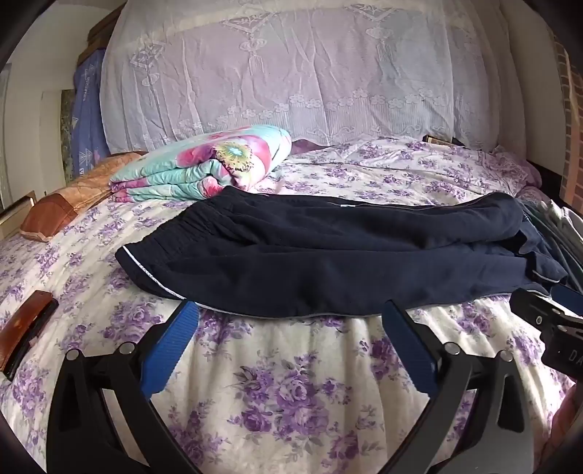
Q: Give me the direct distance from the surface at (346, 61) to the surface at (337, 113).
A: 19.9 cm
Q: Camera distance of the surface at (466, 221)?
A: 23.7 cm
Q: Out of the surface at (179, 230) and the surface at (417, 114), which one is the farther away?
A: the surface at (417, 114)
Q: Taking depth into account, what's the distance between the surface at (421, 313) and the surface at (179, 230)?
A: 28.6 cm
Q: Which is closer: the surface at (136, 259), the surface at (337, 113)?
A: the surface at (136, 259)
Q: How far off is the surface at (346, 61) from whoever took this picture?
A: 55.5 cm
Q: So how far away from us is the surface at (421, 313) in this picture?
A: 17.4 cm
